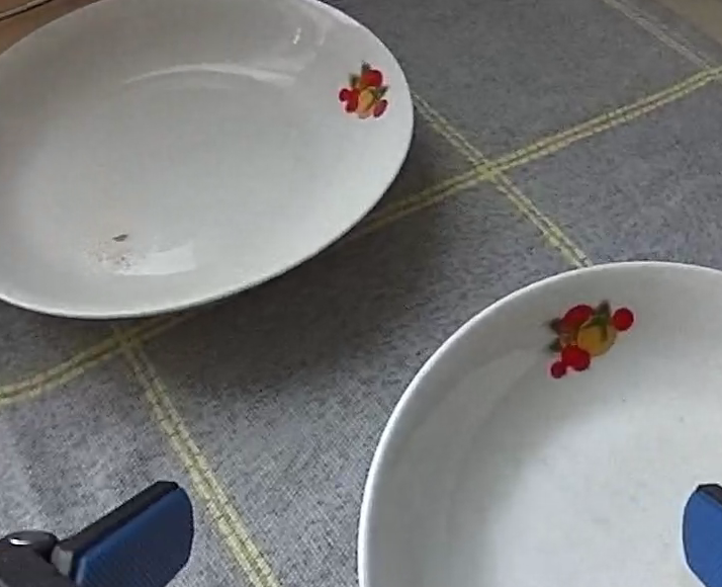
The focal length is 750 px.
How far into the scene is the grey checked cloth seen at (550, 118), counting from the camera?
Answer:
I'd estimate 30.5 centimetres.
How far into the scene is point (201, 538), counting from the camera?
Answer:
I'd estimate 19.6 centimetres.
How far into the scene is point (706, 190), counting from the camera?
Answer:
I'd estimate 28.1 centimetres.
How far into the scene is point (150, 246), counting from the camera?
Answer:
I'd estimate 25.3 centimetres.
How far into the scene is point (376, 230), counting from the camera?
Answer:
I'd estimate 26.5 centimetres.
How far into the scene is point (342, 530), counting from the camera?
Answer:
I'd estimate 19.8 centimetres.
